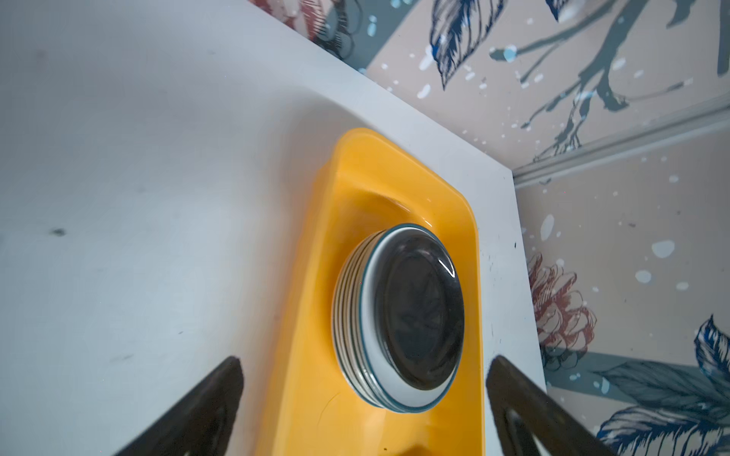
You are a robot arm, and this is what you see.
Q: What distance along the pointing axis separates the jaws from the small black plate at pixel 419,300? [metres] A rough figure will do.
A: roughly 0.16 metres
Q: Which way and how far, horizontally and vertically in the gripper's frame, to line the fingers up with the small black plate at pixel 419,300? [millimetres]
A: 64 millimetres to the right and 118 millimetres down
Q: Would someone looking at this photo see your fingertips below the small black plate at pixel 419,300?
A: yes
